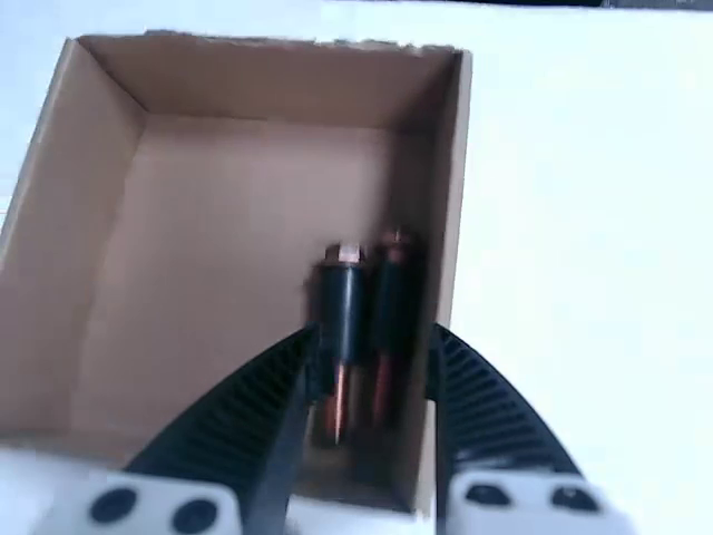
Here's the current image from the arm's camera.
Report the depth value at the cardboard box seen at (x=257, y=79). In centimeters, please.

It's about 20.5 cm away.

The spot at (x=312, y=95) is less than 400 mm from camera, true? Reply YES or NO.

YES

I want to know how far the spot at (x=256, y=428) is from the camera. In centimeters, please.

About 9.4 cm.

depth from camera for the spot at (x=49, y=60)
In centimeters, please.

Around 25.7 cm.

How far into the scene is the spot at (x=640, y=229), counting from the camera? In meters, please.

The spot at (x=640, y=229) sits about 0.197 m away.

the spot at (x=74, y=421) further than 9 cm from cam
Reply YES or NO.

YES

